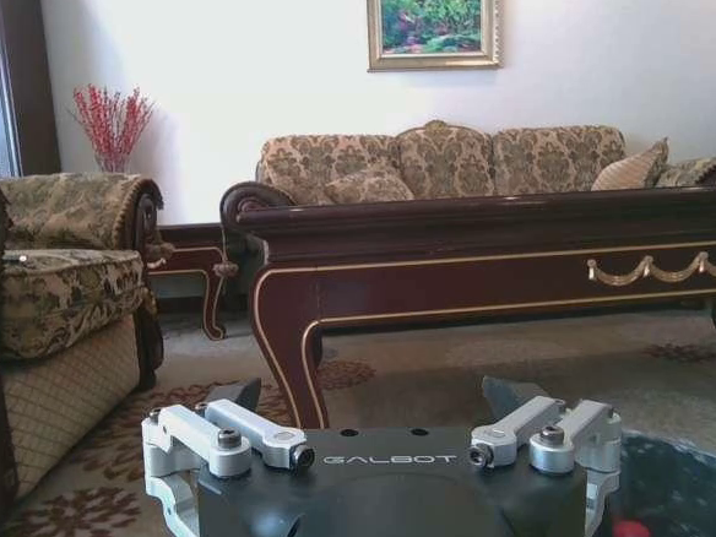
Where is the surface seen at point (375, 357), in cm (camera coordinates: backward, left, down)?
(-169.6, -6.2, 31.3)

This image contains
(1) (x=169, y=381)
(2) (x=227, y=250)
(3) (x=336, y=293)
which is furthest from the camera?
(2) (x=227, y=250)

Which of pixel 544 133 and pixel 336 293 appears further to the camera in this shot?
pixel 544 133

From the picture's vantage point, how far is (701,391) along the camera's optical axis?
1.214 metres

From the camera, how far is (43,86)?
254.8cm

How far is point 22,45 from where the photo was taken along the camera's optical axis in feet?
7.811

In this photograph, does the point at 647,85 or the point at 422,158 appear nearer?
the point at 422,158

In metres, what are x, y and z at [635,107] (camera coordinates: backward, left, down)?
(-3.012, -1.718, -0.998)

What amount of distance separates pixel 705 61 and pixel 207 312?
3.310 meters

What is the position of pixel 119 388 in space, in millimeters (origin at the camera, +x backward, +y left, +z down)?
(-1222, 616, 309)

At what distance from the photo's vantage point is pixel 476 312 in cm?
86.6

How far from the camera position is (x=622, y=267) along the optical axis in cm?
89.2

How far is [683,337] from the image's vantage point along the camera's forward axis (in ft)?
5.614

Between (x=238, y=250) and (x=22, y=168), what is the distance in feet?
3.782

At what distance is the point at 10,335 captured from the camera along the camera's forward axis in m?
0.775

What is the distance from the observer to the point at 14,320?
0.776 meters

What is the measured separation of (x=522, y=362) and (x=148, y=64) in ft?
8.262

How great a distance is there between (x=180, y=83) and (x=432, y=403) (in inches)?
93.03

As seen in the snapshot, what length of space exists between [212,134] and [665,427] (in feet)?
8.363

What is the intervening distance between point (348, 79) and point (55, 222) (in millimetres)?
1987

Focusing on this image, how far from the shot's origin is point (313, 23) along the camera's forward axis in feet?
9.091

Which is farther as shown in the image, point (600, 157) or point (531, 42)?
point (531, 42)

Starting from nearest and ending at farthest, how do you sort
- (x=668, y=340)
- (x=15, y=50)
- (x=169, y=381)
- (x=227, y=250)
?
(x=169, y=381), (x=668, y=340), (x=227, y=250), (x=15, y=50)
